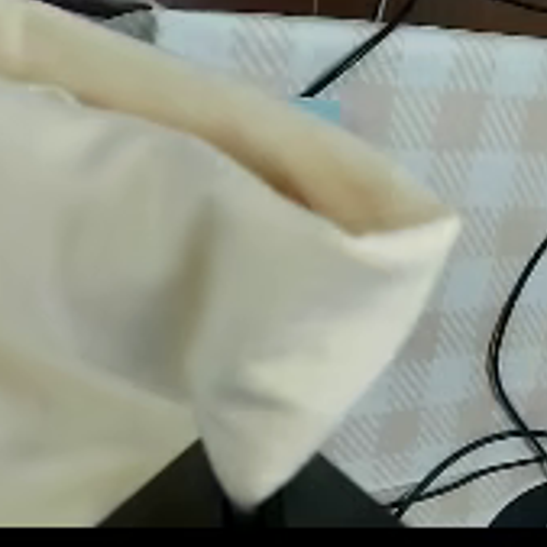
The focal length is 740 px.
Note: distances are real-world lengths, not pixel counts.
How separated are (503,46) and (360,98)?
4.67 inches

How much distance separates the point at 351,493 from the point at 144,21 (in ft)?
0.978

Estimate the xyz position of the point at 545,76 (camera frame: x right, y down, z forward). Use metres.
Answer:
(0.188, -0.137, 0.530)

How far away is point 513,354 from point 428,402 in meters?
0.088

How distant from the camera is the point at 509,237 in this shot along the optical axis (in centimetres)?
55.6

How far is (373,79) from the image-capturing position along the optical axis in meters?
0.456

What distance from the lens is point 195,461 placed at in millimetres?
161

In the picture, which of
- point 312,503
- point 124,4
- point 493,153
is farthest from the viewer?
point 493,153

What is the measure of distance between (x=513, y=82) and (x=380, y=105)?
11.3 cm

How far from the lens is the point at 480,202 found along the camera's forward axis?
0.531 meters

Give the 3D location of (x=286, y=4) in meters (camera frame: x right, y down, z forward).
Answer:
(0.007, -0.151, 0.422)

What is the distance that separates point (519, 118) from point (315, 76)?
174 mm

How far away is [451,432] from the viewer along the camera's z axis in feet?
1.906

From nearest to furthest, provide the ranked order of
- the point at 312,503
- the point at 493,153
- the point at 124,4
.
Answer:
the point at 312,503, the point at 124,4, the point at 493,153

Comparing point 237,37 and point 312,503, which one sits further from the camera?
point 237,37

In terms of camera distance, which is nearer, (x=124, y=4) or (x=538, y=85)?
(x=124, y=4)

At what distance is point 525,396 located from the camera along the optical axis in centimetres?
61.7

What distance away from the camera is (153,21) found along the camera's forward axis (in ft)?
1.242

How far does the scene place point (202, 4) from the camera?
1.290 feet

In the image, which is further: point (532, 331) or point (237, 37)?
point (532, 331)

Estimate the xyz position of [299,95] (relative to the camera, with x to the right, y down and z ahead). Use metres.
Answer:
(0.015, -0.102, 0.432)

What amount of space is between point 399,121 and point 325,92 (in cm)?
6.1

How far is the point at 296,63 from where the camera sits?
1.397 ft
